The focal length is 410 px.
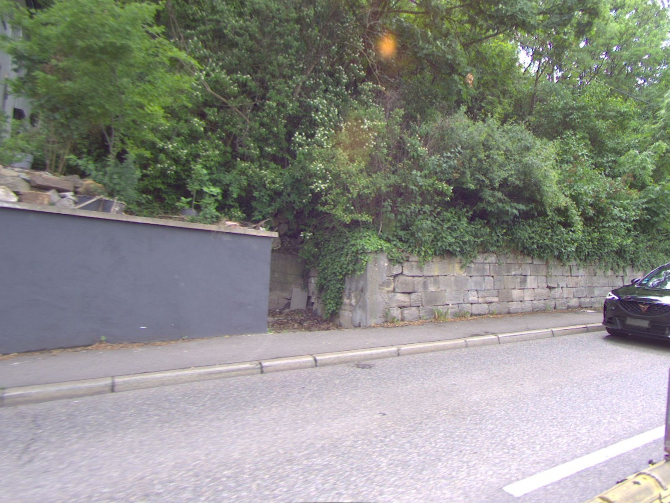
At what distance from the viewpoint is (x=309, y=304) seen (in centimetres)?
1001

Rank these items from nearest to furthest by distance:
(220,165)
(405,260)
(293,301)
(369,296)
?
(369,296) < (405,260) < (220,165) < (293,301)

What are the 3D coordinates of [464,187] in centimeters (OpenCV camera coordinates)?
(308, -145, 978)

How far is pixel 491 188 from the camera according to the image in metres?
9.40

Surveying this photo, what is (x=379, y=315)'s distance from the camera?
26.0 ft

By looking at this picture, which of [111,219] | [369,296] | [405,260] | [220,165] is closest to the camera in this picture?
[111,219]

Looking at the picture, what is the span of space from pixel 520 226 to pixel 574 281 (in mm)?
3219

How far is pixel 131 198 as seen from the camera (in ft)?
23.5

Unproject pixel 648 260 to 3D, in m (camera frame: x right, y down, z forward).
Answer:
(10.61, 0.28, 13.90)

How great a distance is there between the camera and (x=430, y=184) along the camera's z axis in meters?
8.38

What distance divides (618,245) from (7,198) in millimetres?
15047

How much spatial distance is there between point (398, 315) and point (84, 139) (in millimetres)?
8409

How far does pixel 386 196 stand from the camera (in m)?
8.75

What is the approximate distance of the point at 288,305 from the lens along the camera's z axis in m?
10.0

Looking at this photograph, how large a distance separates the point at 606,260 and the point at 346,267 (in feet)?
29.9

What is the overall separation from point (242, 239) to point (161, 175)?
3.49 meters

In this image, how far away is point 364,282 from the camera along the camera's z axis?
7850 mm

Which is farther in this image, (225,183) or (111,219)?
(225,183)

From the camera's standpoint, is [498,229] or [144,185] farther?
[498,229]

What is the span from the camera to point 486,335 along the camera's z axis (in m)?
7.16

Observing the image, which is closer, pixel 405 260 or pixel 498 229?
pixel 405 260

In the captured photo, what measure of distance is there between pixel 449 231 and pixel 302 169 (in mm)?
3443

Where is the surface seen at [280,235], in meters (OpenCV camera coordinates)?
(-1.40, -0.39, 10.63)
